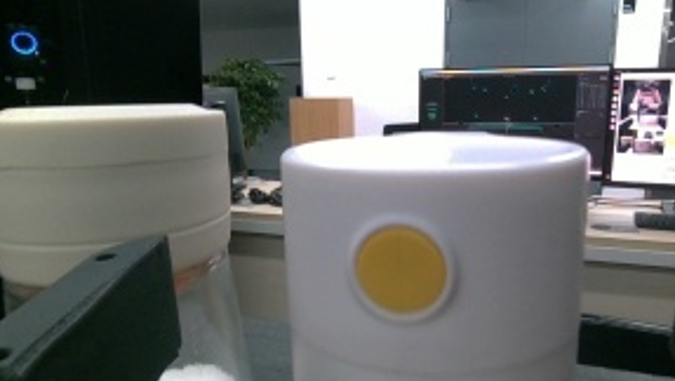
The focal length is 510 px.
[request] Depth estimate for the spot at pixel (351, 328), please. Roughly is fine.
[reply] 0.1 meters.
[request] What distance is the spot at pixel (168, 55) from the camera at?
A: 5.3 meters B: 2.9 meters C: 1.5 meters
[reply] C
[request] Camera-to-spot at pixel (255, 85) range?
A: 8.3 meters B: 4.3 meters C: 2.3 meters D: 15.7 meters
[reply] B
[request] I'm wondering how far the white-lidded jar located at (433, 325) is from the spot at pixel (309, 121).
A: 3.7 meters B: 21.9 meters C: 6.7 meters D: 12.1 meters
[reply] A
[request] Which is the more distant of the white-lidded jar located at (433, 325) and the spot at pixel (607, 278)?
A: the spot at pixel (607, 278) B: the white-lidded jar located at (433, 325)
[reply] A
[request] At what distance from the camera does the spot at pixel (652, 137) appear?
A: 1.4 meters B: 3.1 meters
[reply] A
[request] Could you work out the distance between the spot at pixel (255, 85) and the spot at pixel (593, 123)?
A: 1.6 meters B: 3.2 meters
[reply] B
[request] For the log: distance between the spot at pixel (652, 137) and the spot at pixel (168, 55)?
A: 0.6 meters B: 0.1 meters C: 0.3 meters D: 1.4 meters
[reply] D
